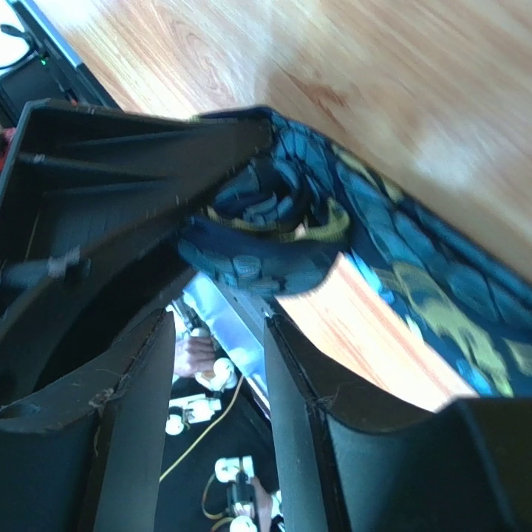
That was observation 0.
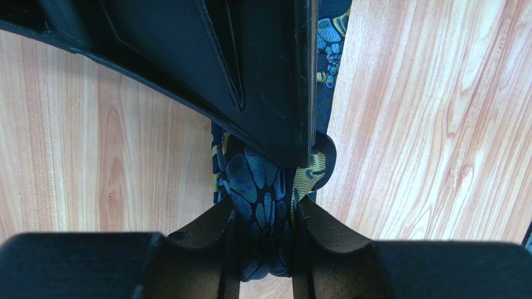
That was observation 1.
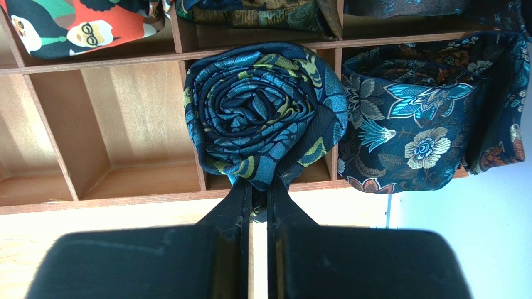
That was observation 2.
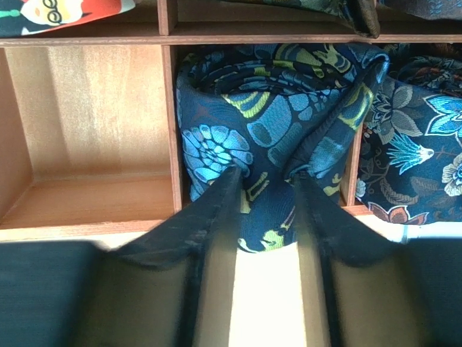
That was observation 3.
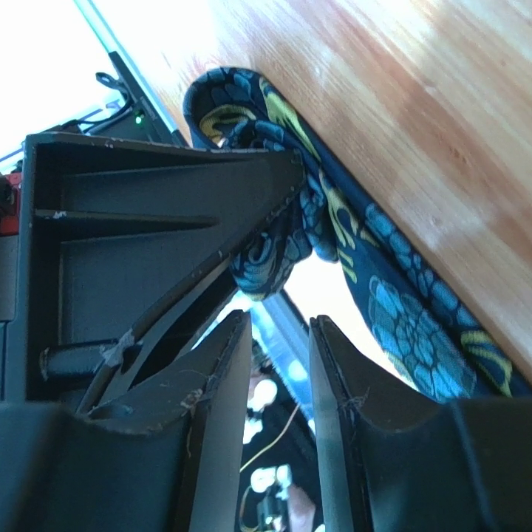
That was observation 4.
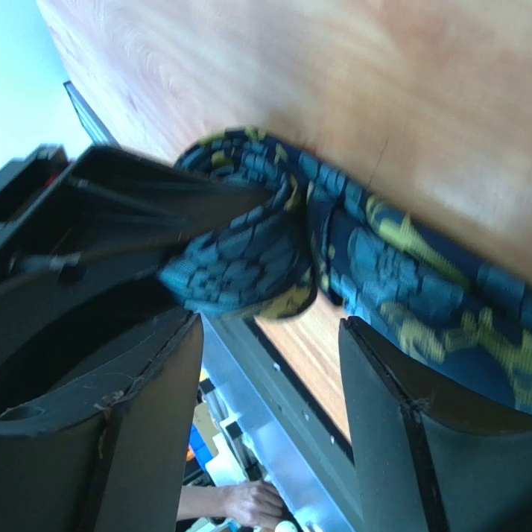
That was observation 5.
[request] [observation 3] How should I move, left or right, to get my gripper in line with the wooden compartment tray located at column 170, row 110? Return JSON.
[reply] {"answer": "left"}
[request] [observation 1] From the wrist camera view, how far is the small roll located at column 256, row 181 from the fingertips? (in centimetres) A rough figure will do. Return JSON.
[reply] {"answer_cm": 5}
